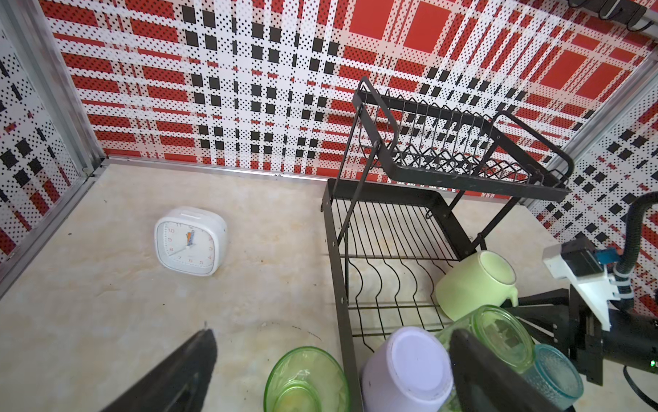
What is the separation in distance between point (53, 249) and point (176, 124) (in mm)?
287

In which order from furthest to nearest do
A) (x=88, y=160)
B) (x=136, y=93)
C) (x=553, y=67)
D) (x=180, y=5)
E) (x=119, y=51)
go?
(x=553, y=67) > (x=88, y=160) > (x=136, y=93) > (x=119, y=51) > (x=180, y=5)

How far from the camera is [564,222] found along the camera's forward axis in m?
0.722

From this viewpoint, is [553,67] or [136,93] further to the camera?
[553,67]

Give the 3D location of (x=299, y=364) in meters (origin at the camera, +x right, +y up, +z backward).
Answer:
(-0.033, -0.168, -0.279)

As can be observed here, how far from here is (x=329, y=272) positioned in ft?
1.463

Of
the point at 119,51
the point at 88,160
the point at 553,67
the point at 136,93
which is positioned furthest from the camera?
the point at 553,67

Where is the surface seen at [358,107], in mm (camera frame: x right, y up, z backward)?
(43, 135, -358)

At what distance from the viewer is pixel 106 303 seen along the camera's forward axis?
0.334m

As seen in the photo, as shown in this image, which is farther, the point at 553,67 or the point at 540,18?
the point at 553,67

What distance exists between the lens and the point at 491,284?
1.136ft

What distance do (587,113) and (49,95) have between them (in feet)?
3.879

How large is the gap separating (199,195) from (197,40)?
0.263 m

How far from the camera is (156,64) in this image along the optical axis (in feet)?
1.470

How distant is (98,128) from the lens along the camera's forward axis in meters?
0.504

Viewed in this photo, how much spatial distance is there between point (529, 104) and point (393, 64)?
15.17 inches

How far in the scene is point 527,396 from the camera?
6.2cm

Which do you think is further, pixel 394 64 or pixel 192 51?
pixel 394 64

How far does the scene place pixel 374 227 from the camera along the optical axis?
54.9 cm

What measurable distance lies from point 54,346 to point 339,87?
1.884ft

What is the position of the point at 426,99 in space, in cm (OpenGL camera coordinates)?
(23.1, 23.5, -57.4)

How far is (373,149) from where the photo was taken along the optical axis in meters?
0.298

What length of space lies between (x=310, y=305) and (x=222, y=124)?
0.409 m
